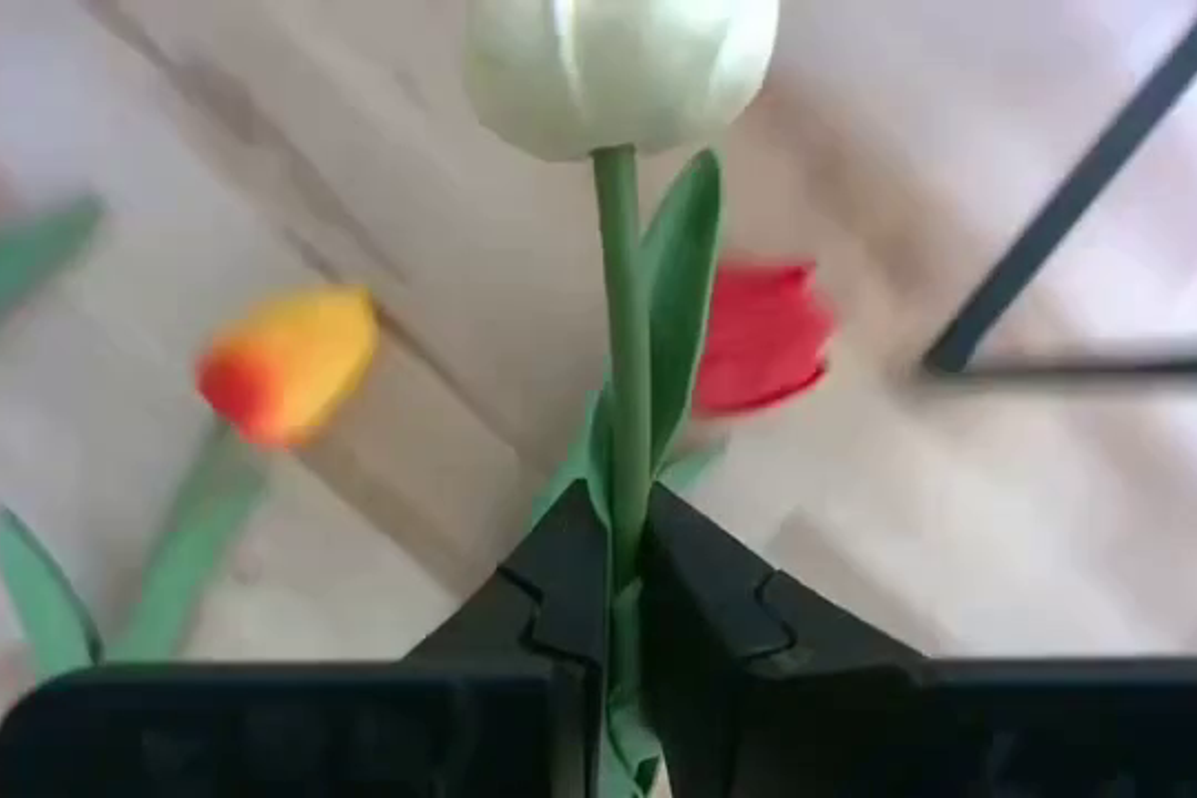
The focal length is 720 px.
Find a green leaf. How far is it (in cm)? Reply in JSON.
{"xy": [63, 635], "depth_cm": 19.8}
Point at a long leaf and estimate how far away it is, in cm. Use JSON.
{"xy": [224, 486], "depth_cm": 20.7}
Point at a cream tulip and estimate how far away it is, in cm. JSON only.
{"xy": [595, 74], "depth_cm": 8.1}
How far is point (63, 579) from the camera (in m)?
0.202
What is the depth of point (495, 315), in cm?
21.5
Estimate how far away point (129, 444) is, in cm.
20.6
